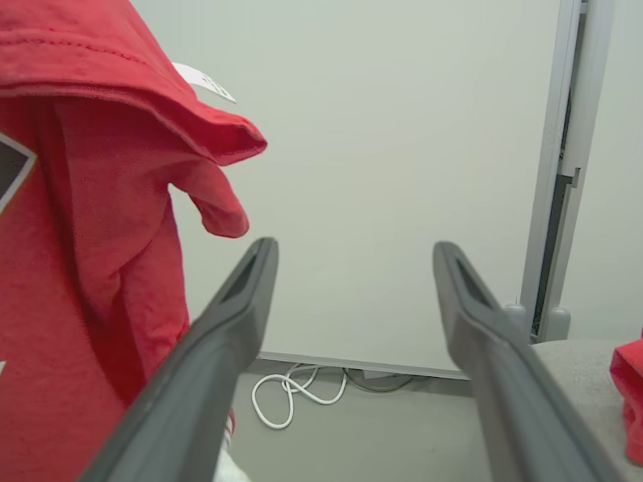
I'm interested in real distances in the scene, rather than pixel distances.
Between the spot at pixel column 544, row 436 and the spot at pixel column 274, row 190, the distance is 72.5 cm.
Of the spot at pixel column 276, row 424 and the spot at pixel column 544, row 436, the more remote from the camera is the spot at pixel column 276, row 424.
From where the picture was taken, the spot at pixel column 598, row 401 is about 33.4 cm away.
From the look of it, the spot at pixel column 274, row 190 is 76.0 cm from the camera.
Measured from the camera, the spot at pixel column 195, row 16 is 68.4 cm away.
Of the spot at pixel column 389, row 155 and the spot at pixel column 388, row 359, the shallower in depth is the spot at pixel column 389, row 155.
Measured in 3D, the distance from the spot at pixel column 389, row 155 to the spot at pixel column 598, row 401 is 47.7 cm.
